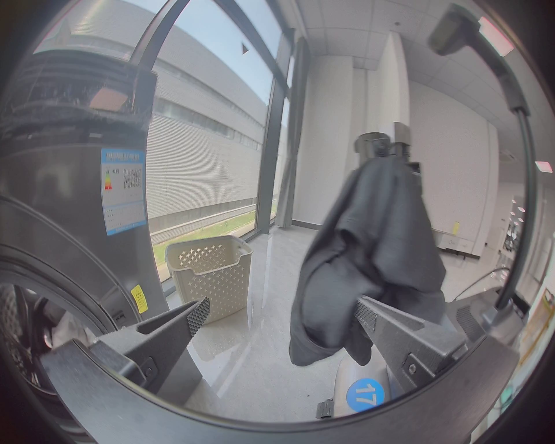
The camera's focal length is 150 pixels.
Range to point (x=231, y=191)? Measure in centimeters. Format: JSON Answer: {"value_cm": 119.6}
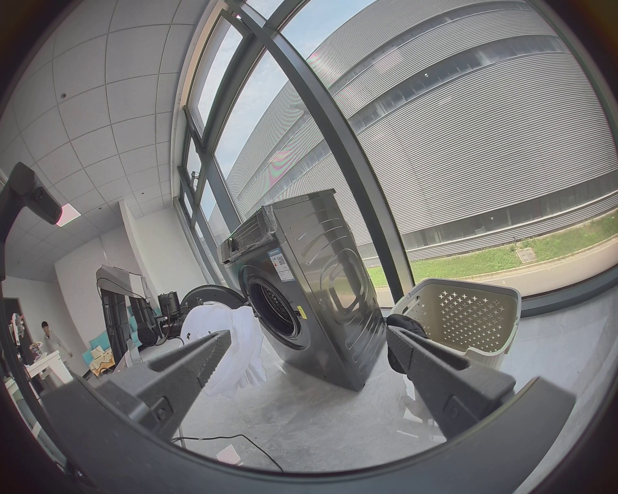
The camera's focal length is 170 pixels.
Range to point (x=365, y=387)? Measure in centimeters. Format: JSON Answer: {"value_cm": 57.7}
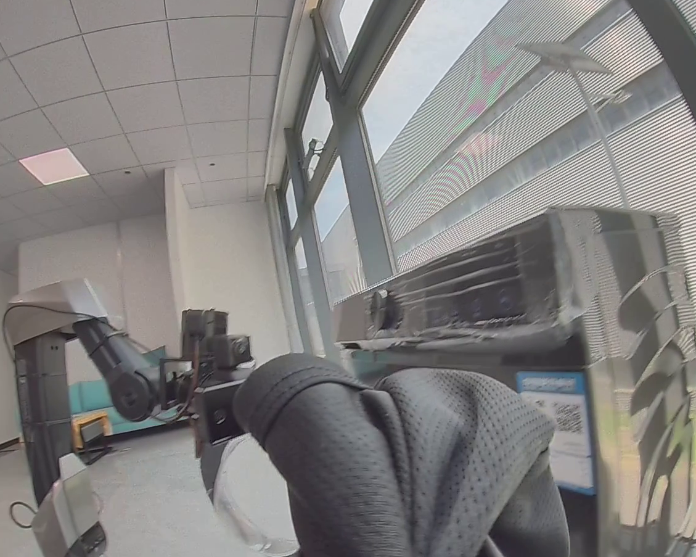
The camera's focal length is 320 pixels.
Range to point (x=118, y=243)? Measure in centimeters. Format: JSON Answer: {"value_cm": 439.8}
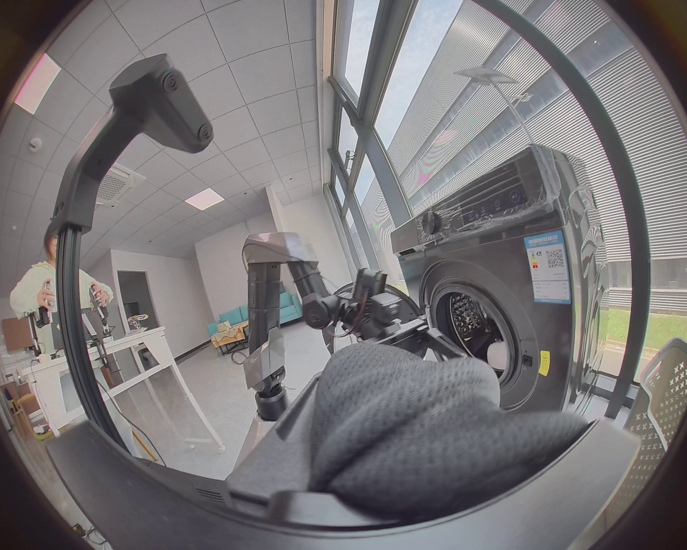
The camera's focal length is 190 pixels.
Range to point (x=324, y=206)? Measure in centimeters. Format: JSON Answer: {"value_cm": 475.0}
